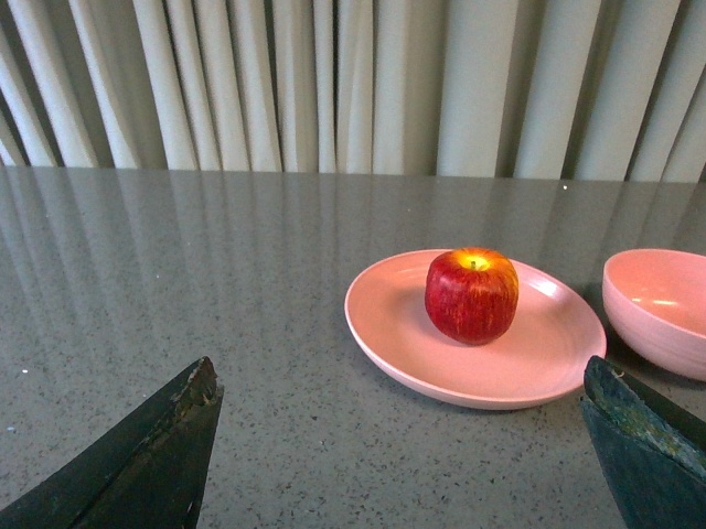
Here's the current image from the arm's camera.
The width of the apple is 6.5 cm.
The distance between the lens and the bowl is 28.9 cm.
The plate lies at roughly 33.7 cm from the camera.
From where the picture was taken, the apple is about 30.1 cm away.
